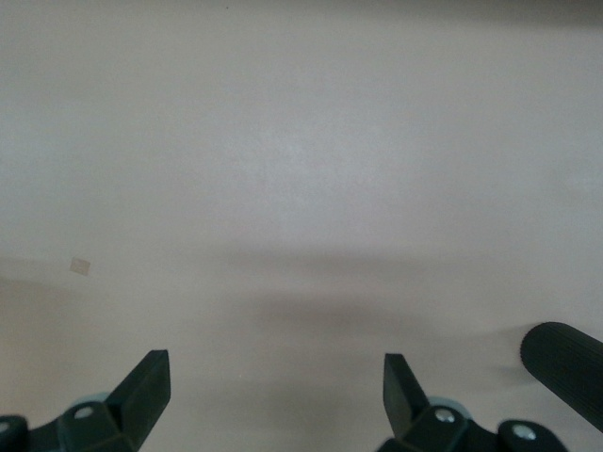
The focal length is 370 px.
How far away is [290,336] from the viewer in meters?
0.563

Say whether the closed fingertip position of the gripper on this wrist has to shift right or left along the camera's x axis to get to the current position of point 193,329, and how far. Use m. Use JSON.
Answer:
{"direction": "left", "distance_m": 0.161}

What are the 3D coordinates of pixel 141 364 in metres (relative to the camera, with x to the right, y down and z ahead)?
(-0.062, 0.053, 0.139)

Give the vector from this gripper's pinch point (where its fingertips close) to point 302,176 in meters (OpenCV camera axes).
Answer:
(0.009, -0.136, 0.381)

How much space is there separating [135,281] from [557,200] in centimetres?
65.2

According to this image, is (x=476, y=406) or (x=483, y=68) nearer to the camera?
(x=483, y=68)

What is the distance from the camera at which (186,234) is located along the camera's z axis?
554mm

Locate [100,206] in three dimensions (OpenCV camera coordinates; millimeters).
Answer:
(-311, -32, 554)

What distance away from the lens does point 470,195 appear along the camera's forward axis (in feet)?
1.779

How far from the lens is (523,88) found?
0.530 meters

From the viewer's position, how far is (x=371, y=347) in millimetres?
562

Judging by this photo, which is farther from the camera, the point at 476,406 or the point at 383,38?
the point at 476,406

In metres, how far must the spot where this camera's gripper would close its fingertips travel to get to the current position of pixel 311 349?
0.421

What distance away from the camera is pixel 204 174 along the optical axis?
54.7cm

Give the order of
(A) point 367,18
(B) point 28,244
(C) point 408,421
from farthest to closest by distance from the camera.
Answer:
1. (B) point 28,244
2. (A) point 367,18
3. (C) point 408,421

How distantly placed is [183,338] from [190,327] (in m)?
0.022

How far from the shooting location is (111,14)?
53.2 centimetres

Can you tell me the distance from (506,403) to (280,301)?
1.274ft

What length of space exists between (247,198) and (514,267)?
41.8 cm

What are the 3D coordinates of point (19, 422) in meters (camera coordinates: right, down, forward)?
(-0.096, 0.066, 0.122)

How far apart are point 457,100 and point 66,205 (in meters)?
0.610

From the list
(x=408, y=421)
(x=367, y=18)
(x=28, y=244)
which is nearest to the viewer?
(x=408, y=421)

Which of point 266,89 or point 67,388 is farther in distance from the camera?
point 67,388

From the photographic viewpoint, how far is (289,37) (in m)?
0.530

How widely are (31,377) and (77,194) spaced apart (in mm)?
303

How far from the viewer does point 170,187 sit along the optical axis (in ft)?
1.803

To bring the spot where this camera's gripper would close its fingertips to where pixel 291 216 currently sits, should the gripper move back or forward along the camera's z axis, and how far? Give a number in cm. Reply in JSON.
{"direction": "forward", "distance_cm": 38.5}
